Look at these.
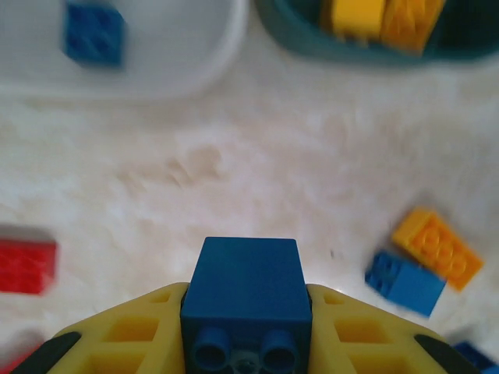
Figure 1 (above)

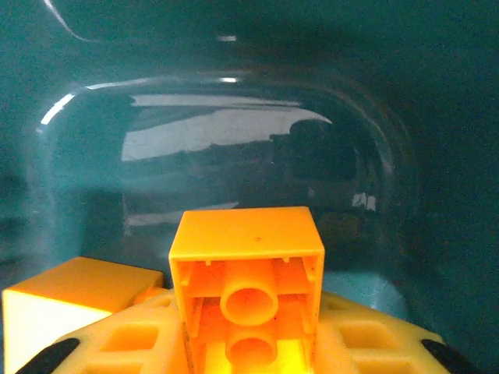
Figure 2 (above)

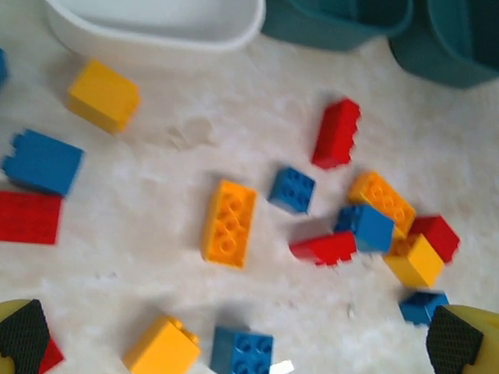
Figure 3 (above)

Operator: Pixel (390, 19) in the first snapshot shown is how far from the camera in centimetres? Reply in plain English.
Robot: Roughly 20.5 cm.
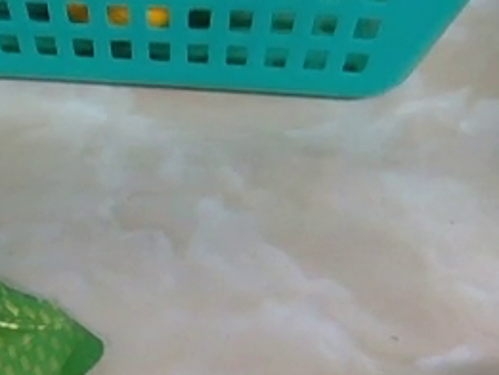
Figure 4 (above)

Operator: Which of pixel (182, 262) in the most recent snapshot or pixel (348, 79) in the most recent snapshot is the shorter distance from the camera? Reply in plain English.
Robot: Pixel (182, 262) in the most recent snapshot is closest.
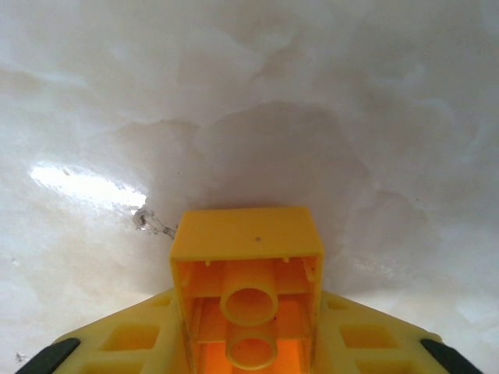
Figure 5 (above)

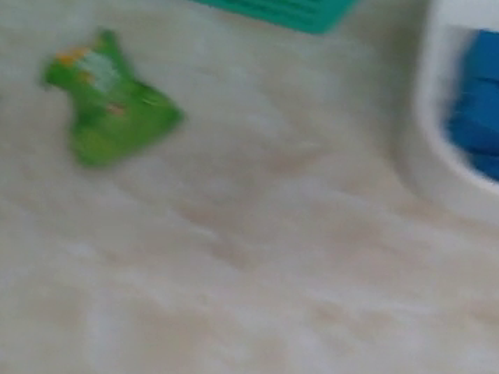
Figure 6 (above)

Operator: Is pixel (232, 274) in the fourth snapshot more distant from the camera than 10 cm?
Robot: Yes.
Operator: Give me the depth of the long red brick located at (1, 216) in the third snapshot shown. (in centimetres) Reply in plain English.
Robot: The camera is 23.6 cm from the long red brick located at (1, 216) in the third snapshot shown.
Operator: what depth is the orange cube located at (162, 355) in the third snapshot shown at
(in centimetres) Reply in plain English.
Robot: It's about 25.3 cm away.
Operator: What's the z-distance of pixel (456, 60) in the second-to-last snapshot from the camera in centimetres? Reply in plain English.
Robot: Looks like 7.1 cm.
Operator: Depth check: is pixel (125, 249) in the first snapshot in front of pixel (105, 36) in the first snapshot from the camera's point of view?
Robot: No.
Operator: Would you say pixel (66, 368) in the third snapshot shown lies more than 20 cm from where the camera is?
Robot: Yes.
